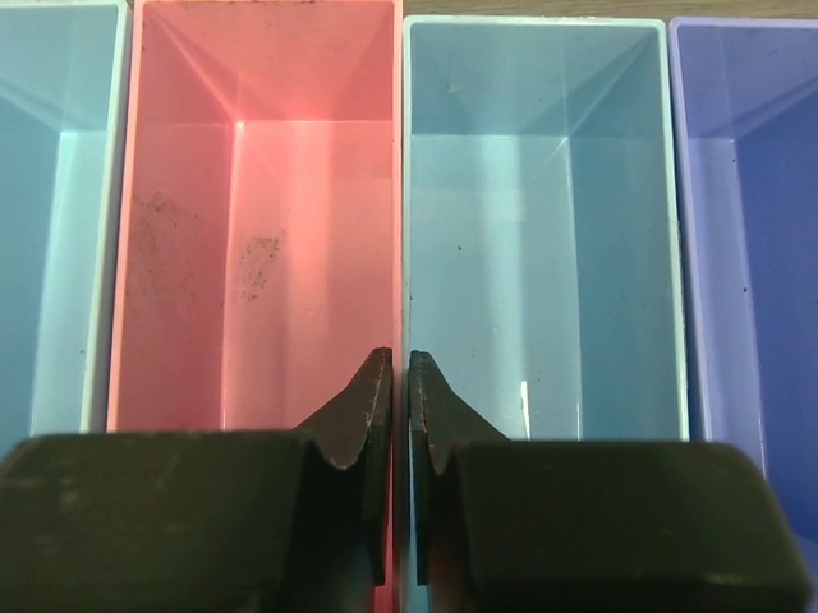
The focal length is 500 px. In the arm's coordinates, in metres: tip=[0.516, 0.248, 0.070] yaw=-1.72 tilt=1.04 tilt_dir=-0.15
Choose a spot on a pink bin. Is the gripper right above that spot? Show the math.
Pink bin: at (260, 264)
Spot straight below the gripper: (401, 366)
Offset right in the image ≈ -0.056 m
Offset up in the image ≈ 0.040 m
Image right, in the arm's axes = (cos(yaw), sin(yaw)) = (cos(-1.72), sin(-1.72)) = (-0.149, -0.989)
Image up, in the arm's axes = (-sin(yaw), cos(yaw)) = (0.989, -0.149)
Move = offset right × image right + offset up × image up = -0.056 × (-0.149, -0.989) + 0.040 × (0.989, -0.149) = (0.048, 0.049) m
Target = tip + move = (0.516, 0.248) + (0.048, 0.049) = (0.564, 0.297) m
Length of the move = √(0.048² + 0.049²) = 0.069 m
Lined up (within 0.02 m)? 0.069 ≥ 0.02, so no
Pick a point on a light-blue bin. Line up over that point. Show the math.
Light-blue bin: at (64, 50)
Spot straight below the gripper: (401, 366)
Offset right in the image ≈ -0.116 m
Offset up in the image ≈ 0.107 m
Image right, in the arm's axes = (cos(yaw), sin(yaw)) = (cos(-1.72), sin(-1.72)) = (-0.149, -0.989)
Image up, in the arm's axes = (-sin(yaw), cos(yaw)) = (0.989, -0.149)
Move = offset right × image right + offset up × image up = -0.116 × (-0.149, -0.989) + 0.107 × (0.989, -0.149) = (0.123, 0.099) m
Target = tip + move = (0.516, 0.248) + (0.123, 0.099) = (0.639, 0.347) m
Length of the move = √(0.123² + 0.099²) = 0.158 m
Lined up already (within 0.02 m)? 0.158 ≥ 0.02, so no
